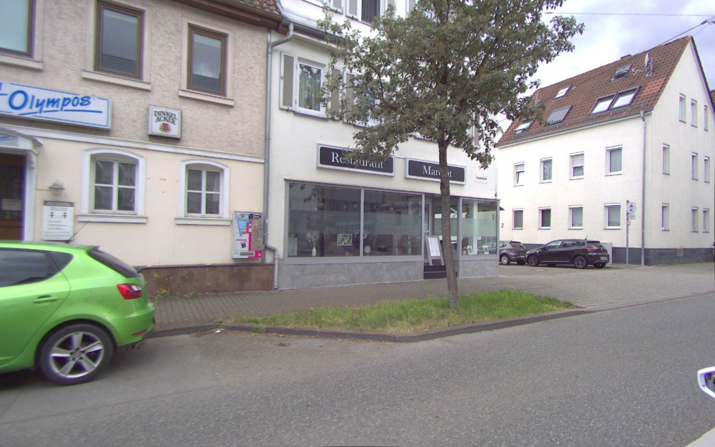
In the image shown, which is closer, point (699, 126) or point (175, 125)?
point (175, 125)

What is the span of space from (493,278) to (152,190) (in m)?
9.60

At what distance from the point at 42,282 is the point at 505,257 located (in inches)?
839

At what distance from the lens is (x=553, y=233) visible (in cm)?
2277

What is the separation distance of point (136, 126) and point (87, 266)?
4.64m

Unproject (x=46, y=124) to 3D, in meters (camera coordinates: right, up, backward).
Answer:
(-5.82, 1.80, -6.80)

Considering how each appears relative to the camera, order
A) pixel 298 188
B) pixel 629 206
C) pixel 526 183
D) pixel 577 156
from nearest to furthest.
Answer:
pixel 298 188, pixel 629 206, pixel 577 156, pixel 526 183

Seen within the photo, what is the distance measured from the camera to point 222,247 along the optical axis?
8.41m

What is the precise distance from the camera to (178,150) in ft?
26.0

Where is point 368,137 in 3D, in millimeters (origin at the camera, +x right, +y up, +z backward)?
(157, 1527, -6565)

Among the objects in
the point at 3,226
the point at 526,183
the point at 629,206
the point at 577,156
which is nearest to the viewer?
the point at 3,226

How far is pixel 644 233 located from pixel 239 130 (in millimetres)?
20163

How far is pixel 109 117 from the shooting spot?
7.27 m

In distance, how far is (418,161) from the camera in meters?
11.4

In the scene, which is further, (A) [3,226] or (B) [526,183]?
(B) [526,183]

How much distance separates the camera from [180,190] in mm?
7950

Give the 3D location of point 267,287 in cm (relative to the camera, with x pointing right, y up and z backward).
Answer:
(-219, -138, -869)

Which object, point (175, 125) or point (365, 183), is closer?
point (175, 125)

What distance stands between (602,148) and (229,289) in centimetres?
2129

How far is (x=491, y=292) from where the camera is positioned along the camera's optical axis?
27.2ft

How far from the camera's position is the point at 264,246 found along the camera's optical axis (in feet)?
29.2

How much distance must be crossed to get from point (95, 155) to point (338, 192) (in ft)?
29.6

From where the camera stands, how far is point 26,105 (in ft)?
21.6
